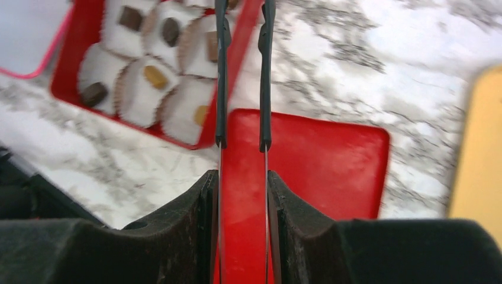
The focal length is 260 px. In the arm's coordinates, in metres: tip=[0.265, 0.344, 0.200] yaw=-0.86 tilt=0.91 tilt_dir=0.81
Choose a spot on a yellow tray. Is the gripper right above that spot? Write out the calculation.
Yellow tray: at (476, 197)
Spot straight below the gripper: (268, 161)
Error right in the picture: about 0.242 m
Error up in the picture: about -0.044 m
Picture right, in the arm's axes = (cos(yaw), sin(yaw)) = (cos(-0.86), sin(-0.86)) = (0.652, -0.758)
Picture up, in the arm's axes = (-sin(yaw), cos(yaw)) = (0.758, 0.652)
Move = error right * picture right + error up * picture up = 0.242 * (0.652, -0.758) + (-0.044) * (0.758, 0.652) = (0.124, -0.212) m
Goal = tip + move = (0.265, 0.344) + (0.124, -0.212) = (0.389, 0.132) m
Distance to move = sqrt(0.124^2 + (-0.212)^2) = 0.246 m
Lined up (within 0.02 m)? 0.246 >= 0.02, so no
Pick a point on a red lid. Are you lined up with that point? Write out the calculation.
Red lid: at (328, 156)
Spot straight below the gripper: (268, 161)
Error right in the picture: about 0.075 m
Error up in the picture: about 0.007 m
Picture right, in the arm's axes = (cos(yaw), sin(yaw)) = (cos(-0.86), sin(-0.86)) = (0.652, -0.758)
Picture up, in the arm's axes = (-sin(yaw), cos(yaw)) = (0.758, 0.652)
Move = error right * picture right + error up * picture up = 0.075 * (0.652, -0.758) + 0.007 * (0.758, 0.652) = (0.054, -0.052) m
Goal = tip + move = (0.265, 0.344) + (0.054, -0.052) = (0.319, 0.292) m
Distance to move = sqrt(0.054^2 + (-0.052)^2) = 0.075 m
Lined up (within 0.02 m)? 0.075 >= 0.02, so no
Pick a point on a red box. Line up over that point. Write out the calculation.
Red box: at (82, 35)
Spot straight below the gripper: (268, 161)
Error right in the picture: about -0.227 m
Error up in the picture: about 0.161 m
Picture right, in the arm's axes = (cos(yaw), sin(yaw)) = (cos(-0.86), sin(-0.86)) = (0.652, -0.758)
Picture up, in the arm's axes = (-sin(yaw), cos(yaw)) = (0.758, 0.652)
Move = error right * picture right + error up * picture up = -0.227 * (0.652, -0.758) + 0.161 * (0.758, 0.652) = (-0.026, 0.277) m
Goal = tip + move = (0.265, 0.344) + (-0.026, 0.277) = (0.239, 0.621) m
Distance to move = sqrt((-0.026)^2 + 0.277^2) = 0.278 m
Lined up already (within 0.02 m)? 0.278 >= 0.02, so no
